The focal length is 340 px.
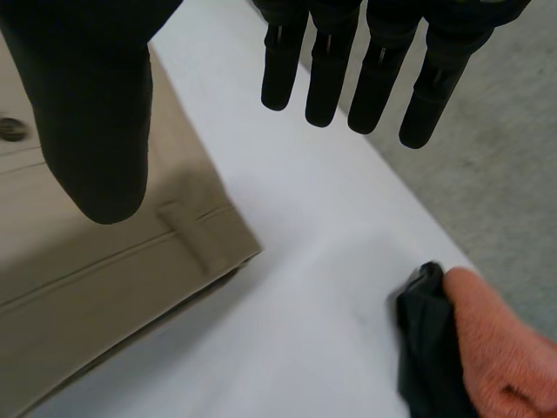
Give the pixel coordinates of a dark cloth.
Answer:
(422,340)

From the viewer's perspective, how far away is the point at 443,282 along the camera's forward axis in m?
0.408

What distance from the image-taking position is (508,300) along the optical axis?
2.505ft

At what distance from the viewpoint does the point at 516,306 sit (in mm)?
760
